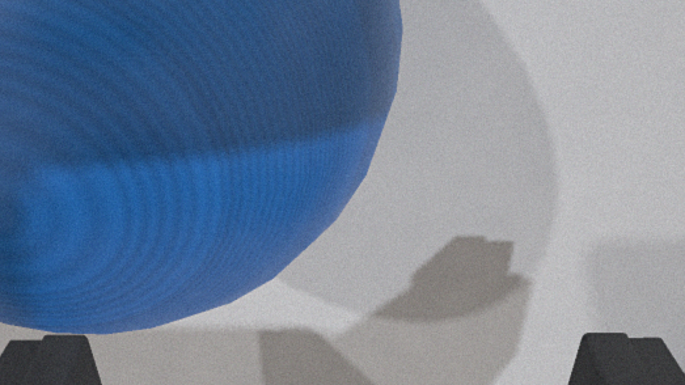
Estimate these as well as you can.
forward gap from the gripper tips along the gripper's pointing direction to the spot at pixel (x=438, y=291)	3.9 centimeters.
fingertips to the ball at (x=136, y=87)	6.8 centimeters.
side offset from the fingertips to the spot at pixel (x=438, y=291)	Right by 2.3 centimeters.
